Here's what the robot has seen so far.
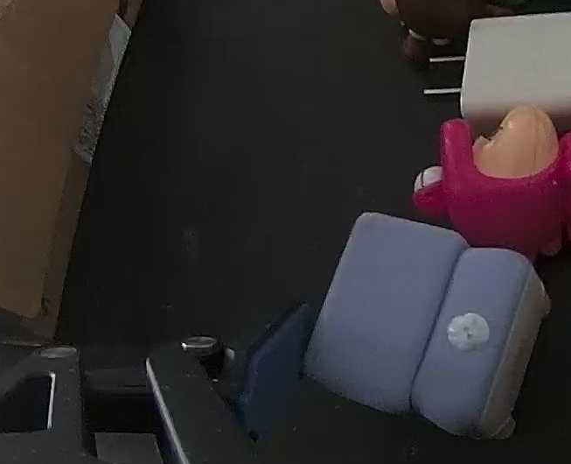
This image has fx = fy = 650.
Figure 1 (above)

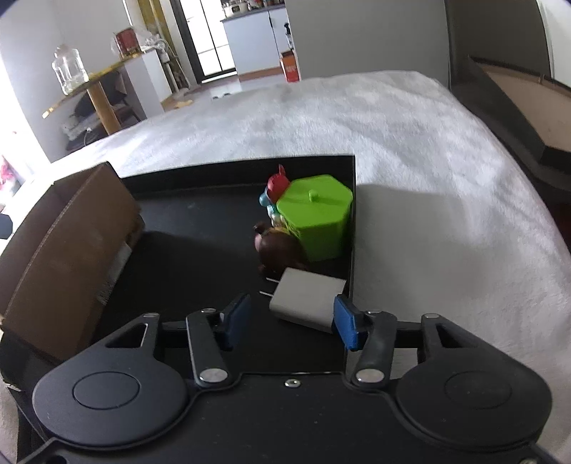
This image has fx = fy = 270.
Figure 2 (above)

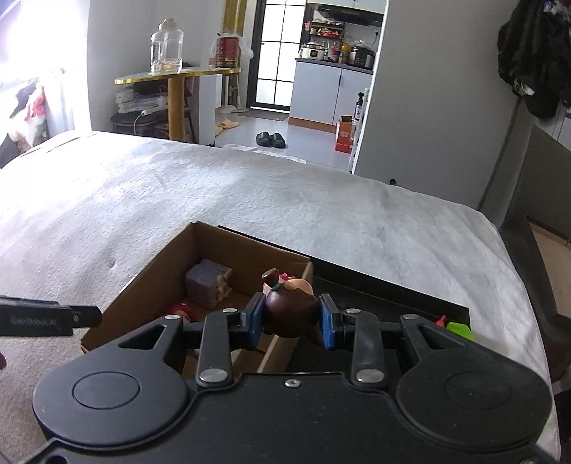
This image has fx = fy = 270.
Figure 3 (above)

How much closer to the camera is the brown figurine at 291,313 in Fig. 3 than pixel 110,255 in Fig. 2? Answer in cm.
10.0

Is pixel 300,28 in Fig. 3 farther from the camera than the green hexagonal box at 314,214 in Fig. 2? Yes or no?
yes

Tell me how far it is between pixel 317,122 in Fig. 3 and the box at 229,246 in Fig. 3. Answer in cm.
265.9

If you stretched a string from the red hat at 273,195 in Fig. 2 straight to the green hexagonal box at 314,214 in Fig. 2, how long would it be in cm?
4.1

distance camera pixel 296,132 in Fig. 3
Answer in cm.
248.7

